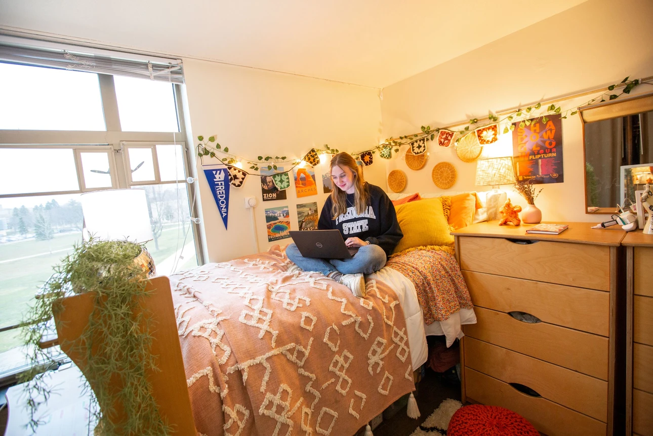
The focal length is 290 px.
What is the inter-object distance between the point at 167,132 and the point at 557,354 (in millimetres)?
2798

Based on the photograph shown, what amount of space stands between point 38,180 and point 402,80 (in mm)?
3041

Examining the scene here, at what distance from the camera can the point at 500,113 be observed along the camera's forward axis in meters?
2.24

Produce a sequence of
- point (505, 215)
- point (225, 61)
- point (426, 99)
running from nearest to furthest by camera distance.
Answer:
point (505, 215), point (225, 61), point (426, 99)

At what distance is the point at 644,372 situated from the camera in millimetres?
1176

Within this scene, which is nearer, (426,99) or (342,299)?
(342,299)

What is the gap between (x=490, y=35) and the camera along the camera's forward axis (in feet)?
7.15

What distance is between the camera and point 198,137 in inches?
84.7

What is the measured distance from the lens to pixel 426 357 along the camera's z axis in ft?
5.00

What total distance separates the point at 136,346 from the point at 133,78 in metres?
2.12

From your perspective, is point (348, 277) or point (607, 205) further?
point (607, 205)

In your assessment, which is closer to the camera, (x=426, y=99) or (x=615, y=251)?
(x=615, y=251)

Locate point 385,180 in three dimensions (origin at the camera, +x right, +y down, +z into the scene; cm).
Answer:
(67, -42, 328)

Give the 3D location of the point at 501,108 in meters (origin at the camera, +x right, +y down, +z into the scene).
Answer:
(1.35, -0.84, 2.25)

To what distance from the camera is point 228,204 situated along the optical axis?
231 cm

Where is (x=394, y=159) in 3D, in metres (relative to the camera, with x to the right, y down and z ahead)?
(0.73, -0.63, 3.14)

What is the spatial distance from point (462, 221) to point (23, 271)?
294cm

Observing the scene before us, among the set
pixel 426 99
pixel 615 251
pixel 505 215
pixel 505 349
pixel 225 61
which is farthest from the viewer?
pixel 426 99

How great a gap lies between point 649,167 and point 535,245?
2.77 ft

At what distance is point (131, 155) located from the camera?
6.82 feet

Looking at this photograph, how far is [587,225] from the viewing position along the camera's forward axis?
5.41 feet

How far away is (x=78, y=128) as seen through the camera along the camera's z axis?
1.93 metres

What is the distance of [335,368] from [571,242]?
119 cm
